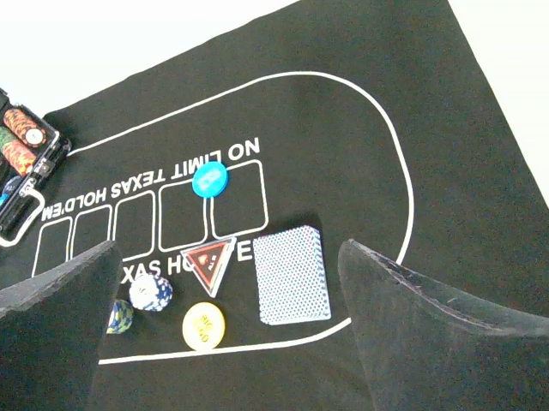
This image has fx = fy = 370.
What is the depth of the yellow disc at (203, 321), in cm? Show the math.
Physical size ≈ 4.9 cm
Endpoints: (203, 302), (203, 349)
Size in pixels = 349 − 302 = 47 px
Depth = focal length × physical size / size in pixels = 370 × 4.9 / 47 = 38.6 cm
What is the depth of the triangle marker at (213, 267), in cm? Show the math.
Physical size ≈ 5.1 cm
Endpoints: (207, 243), (219, 286)
Size in pixels = √((219 − 207)² + (286 − 243)²) = 45 px
Depth = focal length × physical size / size in pixels = 370 × 5.1 / 45 = 41.9 cm
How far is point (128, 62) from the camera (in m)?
0.67
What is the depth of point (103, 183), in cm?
57.0
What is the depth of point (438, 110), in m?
0.38
